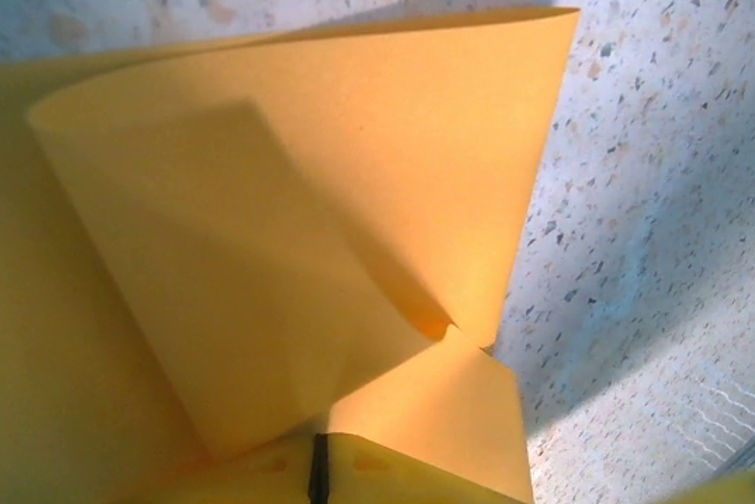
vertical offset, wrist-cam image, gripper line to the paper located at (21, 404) Shift 3.2 centimetres up to line up.
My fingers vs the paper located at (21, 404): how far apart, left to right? For the paper located at (21, 404): 3.3 centimetres left.
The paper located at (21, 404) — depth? About 6.0 centimetres.
